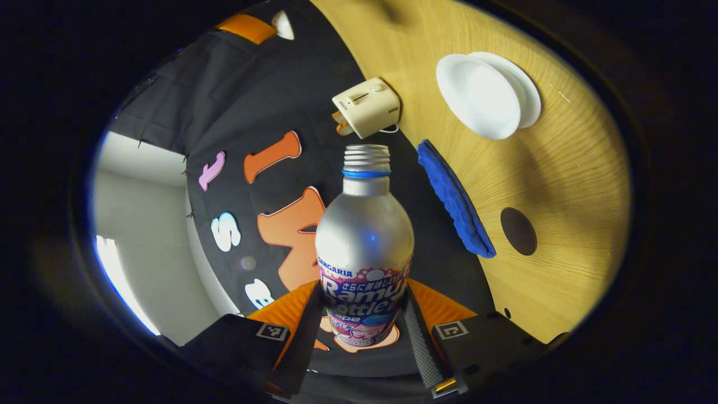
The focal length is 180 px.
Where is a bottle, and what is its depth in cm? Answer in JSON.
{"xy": [365, 232], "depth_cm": 8.5}
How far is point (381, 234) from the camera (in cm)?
8.6
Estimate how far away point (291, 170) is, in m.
0.59
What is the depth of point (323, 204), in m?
0.54
